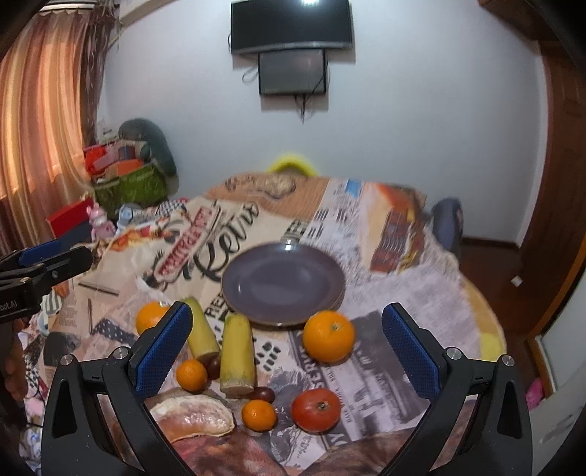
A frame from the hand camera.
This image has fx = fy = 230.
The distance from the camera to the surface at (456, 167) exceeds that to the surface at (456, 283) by 822 mm.
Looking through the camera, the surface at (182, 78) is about 1157 mm away.
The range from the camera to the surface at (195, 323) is 261 mm.
